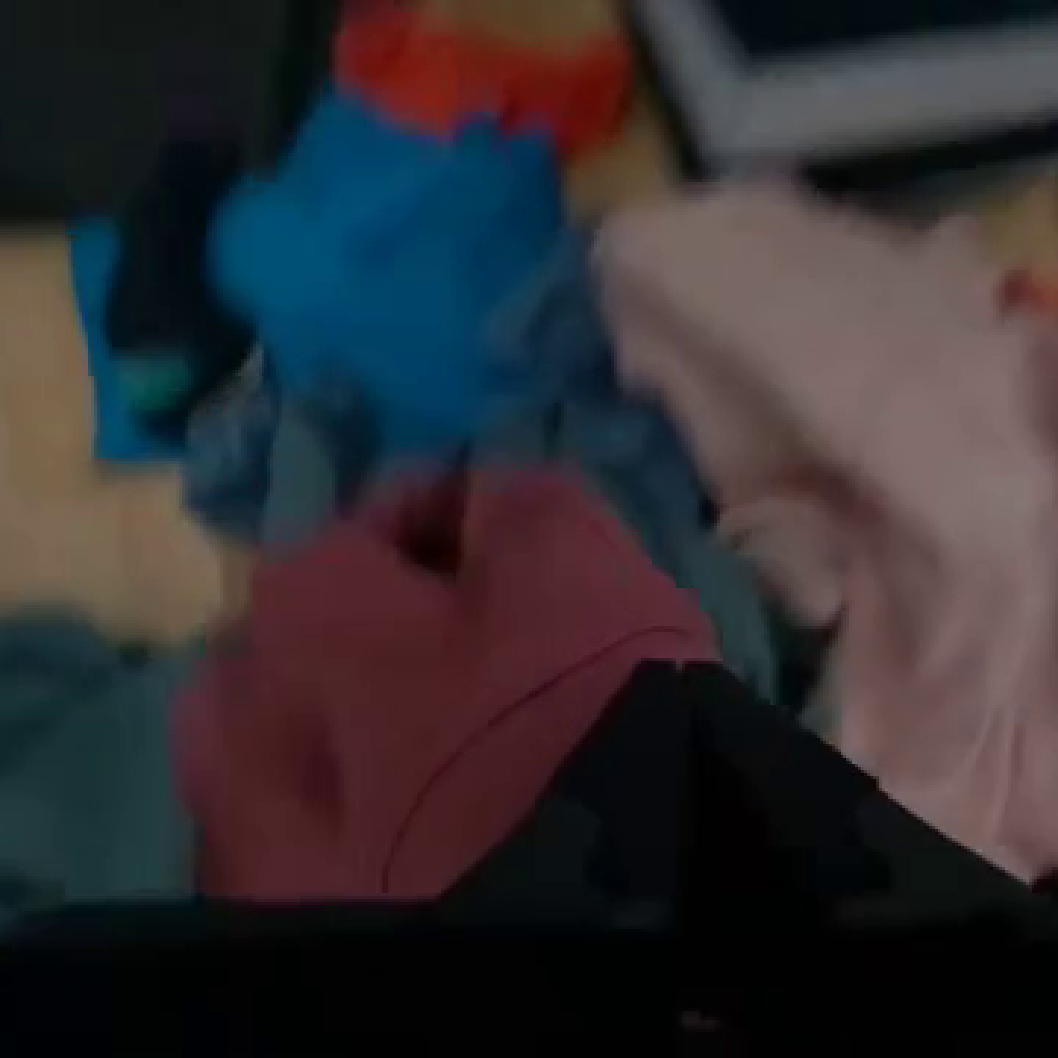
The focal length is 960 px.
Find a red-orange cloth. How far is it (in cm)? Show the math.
Position in the image: (442, 74)
Endpoints: (336, 57), (624, 101)
Apparent size = sqrt((624 - 336)^2 + (101 - 57)^2) = 291 px
Physical size: about 14.7 cm
Depth = focal length * physical size / apparent size = 960 * 14.7 / 291 = 48.5 cm
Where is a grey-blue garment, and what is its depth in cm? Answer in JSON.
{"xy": [283, 465], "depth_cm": 39.5}
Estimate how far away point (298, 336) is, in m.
0.430
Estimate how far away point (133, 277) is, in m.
0.425
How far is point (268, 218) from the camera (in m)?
0.422
